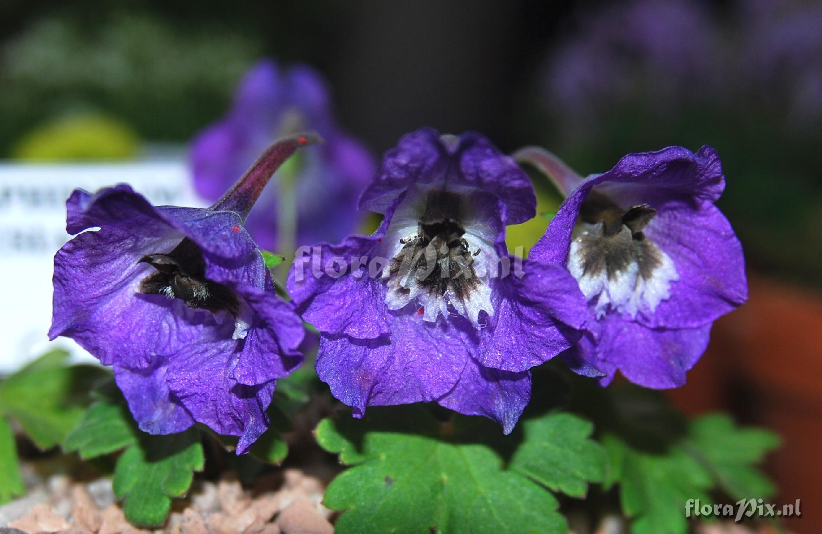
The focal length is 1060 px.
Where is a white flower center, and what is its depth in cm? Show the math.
Position in the image: (439, 261)
Opposite edges: (422, 195), (475, 327)
Span in pixels = √((475 - 422)² + (327 - 195)²) = 142 px
True span ≈ 1.5 cm
Depth = focal length · true span / span in pixels = 1060 · 1.5 / 142 = 11.2 cm
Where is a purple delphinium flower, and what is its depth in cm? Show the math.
Position in the image: (179, 305)
Opposite edges: (105, 189), (260, 433)
Span in pixels = √((260 - 105)² + (433 - 189)²) = 289 px
True span ≈ 2.9 cm
Depth = focal length · true span / span in pixels = 1060 · 2.9 / 289 = 10.6 cm
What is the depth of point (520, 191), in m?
0.100
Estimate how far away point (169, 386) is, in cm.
10.8
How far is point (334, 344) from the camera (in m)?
0.106
